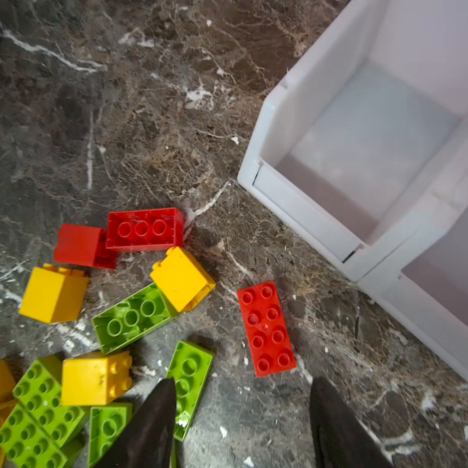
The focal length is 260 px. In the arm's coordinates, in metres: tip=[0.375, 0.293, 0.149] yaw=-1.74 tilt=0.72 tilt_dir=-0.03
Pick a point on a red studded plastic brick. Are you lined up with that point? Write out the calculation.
Red studded plastic brick: at (273, 359)
Going straight down, the gripper lands at: (259, 348)
Gap right in the picture: about 0.011 m
Gap up in the picture: about -0.008 m
Picture right, in the arm's axes = (cos(yaw), sin(yaw)) = (cos(-1.74), sin(-1.74)) = (-0.168, -0.986)
Picture up, in the arm's axes = (-sin(yaw), cos(yaw)) = (0.986, -0.168)
Move = gap right * picture right + gap up * picture up = 0.011 * (-0.168, -0.986) + (-0.008) * (0.986, -0.168) = (-0.010, -0.010) m
Target = tip + move = (0.375, 0.293) + (-0.010, -0.010) = (0.365, 0.283) m
Length of the move = sqrt((-0.010)^2 + (-0.010)^2) = 0.014 m
Lined up (within 0.02 m)? 0.014 < 0.02, so yes
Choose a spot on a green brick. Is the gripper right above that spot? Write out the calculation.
Green brick: at (130, 319)
Going straight down, the gripper lands at: (259, 348)
Gap right in the picture: about -0.110 m
Gap up in the picture: about 0.019 m
Picture right, in the arm's axes = (cos(yaw), sin(yaw)) = (cos(-1.74), sin(-1.74)) = (-0.168, -0.986)
Picture up, in the arm's axes = (-sin(yaw), cos(yaw)) = (0.986, -0.168)
Move = gap right * picture right + gap up * picture up = -0.110 * (-0.168, -0.986) + 0.019 * (0.986, -0.168) = (0.037, 0.105) m
Target = tip + move = (0.375, 0.293) + (0.037, 0.105) = (0.412, 0.398) m
Length of the move = sqrt(0.037^2 + 0.105^2) = 0.111 m
Lined up (within 0.02 m)? 0.111 >= 0.02, so no
